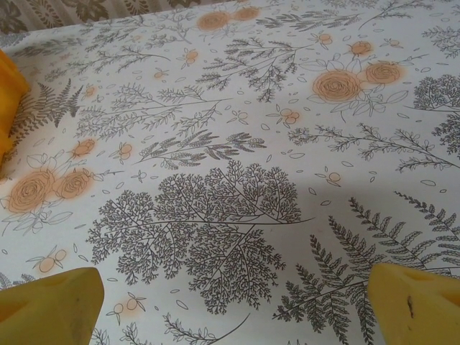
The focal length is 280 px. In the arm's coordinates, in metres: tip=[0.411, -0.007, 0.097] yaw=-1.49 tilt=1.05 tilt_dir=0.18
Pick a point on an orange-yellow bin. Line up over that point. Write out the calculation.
Orange-yellow bin: pixel (7, 93)
Spot straight below the gripper: (260, 314)
Gap right in the image ≈ -0.248 m
Gap up in the image ≈ 0.214 m
Image right, in the arm's axes = (cos(yaw), sin(yaw)) = (cos(-1.49), sin(-1.49)) = (0.081, -0.997)
Image up, in the arm's axes = (-sin(yaw), cos(yaw)) = (0.997, 0.081)
Move = gap right × image right + gap up × image up = -0.248 × (0.081, -0.997) + 0.214 × (0.997, 0.081) = (0.193, 0.265) m
New position = tip + move = (0.411, -0.007) + (0.193, 0.265) = (0.604, 0.258) m
Length of the move = √(0.193² + 0.265²) = 0.328 m
Lined up to begin with (within 0.02 m)? 0.328 ≥ 0.02, so no
